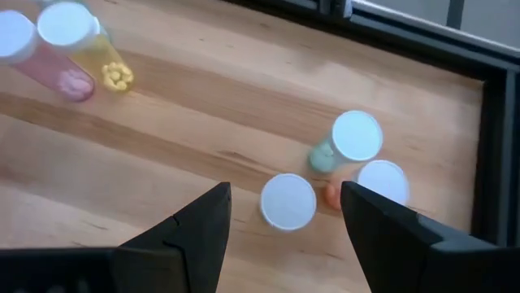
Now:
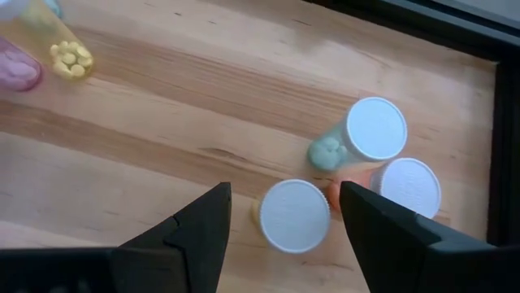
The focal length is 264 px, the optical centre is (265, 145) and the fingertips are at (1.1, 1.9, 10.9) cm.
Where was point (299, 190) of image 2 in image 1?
[292, 181]
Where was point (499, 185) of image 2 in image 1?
[481, 190]
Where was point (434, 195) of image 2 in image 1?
[403, 190]
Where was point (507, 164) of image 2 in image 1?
[488, 172]
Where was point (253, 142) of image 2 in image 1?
[262, 147]
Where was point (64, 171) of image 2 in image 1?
[108, 166]
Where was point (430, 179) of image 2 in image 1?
[399, 177]
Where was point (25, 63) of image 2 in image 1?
[83, 80]
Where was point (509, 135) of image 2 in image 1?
[490, 145]
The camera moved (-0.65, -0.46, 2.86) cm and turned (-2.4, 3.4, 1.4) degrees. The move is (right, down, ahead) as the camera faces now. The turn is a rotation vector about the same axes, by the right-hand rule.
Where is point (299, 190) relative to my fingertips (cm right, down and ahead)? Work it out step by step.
In image 1: (292, 181)
Lens distortion: small
With the camera's turn undone = (292, 181) rotated by (2.4, -3.4, -1.4) degrees = (277, 169)
Shift in x = 277 − 299 = -22 px
Pixels from centre = 277 − 265 = 12 px
Depth = (focal length × move right − pixels from centre × move ahead) / shift = (264 × (-0.65) − 12 × 2.86) / (-22) = (-171.6 − 34.32) / (-22) = -205.92 / (-22) = 9.4 cm
Right of the camera = (x − centre x) × depth / focal length = (299 − 265) × 9.4 / 264 = 1.2 cm
Down from the camera = (y − centre y) × depth / focal length = (190 − 145) × 9.4 / 264 = 1.6 cm
Offset = (right, down, depth) − fingertips = (1.2, 1.6, 9.4) − (1.1, 1.9, 10.9) = (0.1, -0.3, -1.5) cm
Between the fingers? yes
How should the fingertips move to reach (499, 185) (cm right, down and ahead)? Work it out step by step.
In image 1: (481, 190)
Lens distortion: small
With the camera's turn undone = (481, 190) rotated by (2.4, -3.4, -1.4) degrees = (456, 172)
Shift in x = 456 − 499 = -43 px
Pixels from centre = 456 − 265 = 191 px
Depth = (focal length × move right − pixels from centre × move ahead) / shift = (264 × (-0.65) − 191 × 2.86) / (-43) = (-171.6 − 546.26) / (-43) = -717.86 / (-43) = 16.7 cm
Right of the camera ≈ 15.0 cm
Down from the camera ≈ 2.5 cm
Offset = (right, down, depth) − fingertips = (15.0, 2.5, 16.7) − (1.1, 1.9, 10.9) = (13.9, 0.6, 5.8) cm
Between the fingers? no
